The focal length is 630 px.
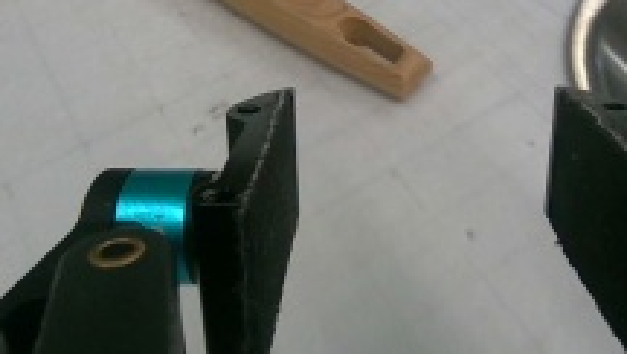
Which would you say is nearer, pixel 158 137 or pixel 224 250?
pixel 224 250

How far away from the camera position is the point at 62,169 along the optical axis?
0.19 metres

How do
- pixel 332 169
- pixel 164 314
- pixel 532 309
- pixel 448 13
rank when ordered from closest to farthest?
pixel 164 314, pixel 532 309, pixel 332 169, pixel 448 13

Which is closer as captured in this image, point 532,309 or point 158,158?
point 532,309

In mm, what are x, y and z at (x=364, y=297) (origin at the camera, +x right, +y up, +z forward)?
(13, -30, 162)

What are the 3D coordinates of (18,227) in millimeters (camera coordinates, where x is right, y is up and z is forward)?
(-81, -14, 182)

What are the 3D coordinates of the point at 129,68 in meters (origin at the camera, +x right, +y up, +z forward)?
(-0.060, 0.036, 0.210)

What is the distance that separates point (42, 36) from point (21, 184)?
0.06 metres

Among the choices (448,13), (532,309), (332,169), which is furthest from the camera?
(448,13)

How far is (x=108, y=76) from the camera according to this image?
0.685ft

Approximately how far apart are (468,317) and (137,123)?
0.11 m

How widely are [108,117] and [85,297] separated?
14.4cm

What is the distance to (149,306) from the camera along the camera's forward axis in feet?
0.21

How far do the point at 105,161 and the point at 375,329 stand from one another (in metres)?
0.09

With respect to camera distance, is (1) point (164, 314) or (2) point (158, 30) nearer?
(1) point (164, 314)

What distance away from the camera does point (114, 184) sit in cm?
8.5

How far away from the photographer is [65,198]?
18.6cm

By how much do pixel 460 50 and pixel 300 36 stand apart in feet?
0.17

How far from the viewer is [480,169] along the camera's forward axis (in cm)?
17.8

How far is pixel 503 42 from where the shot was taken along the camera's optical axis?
202mm

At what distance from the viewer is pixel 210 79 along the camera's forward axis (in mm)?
205

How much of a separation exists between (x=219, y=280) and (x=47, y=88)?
0.516ft

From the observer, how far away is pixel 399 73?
184 millimetres
